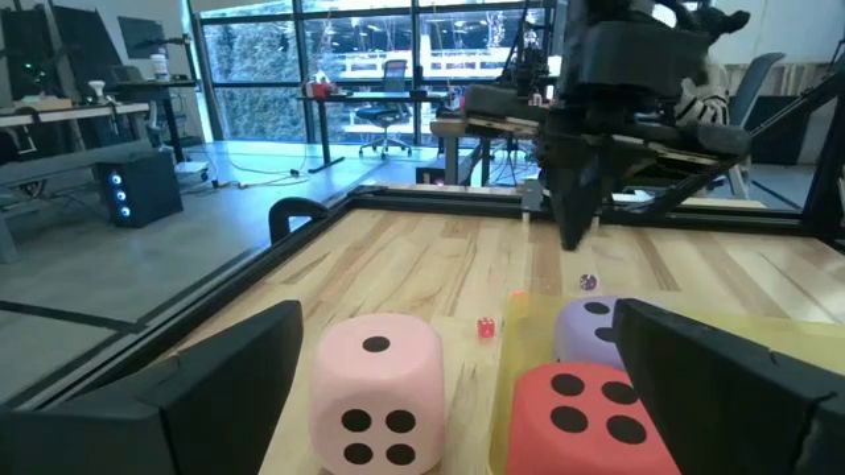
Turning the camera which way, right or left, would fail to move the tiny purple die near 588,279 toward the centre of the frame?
left
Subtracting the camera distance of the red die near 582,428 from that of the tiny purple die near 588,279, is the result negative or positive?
positive
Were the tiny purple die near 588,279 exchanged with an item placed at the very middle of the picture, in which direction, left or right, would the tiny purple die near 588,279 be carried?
left
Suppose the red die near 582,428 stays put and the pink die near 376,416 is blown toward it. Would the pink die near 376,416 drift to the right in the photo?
yes
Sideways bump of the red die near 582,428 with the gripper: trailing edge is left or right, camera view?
left
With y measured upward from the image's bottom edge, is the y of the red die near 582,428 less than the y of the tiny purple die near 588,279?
yes
